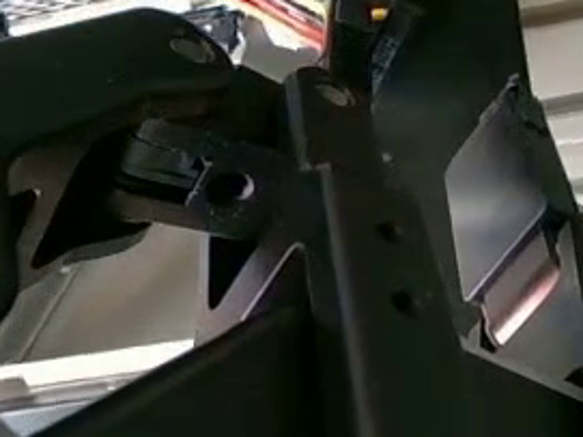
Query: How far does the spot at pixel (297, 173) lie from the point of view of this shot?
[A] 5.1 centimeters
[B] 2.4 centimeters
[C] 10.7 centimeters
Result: C
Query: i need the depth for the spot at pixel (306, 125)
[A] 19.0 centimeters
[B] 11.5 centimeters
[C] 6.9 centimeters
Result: B
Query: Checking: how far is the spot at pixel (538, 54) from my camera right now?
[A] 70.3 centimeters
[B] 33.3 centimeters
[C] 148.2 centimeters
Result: B
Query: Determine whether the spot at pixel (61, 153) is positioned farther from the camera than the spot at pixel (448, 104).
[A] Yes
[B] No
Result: B
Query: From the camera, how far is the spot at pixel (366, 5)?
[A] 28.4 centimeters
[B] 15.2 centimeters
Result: B
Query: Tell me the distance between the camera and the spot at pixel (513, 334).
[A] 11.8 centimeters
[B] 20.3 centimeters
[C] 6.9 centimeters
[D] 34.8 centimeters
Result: A
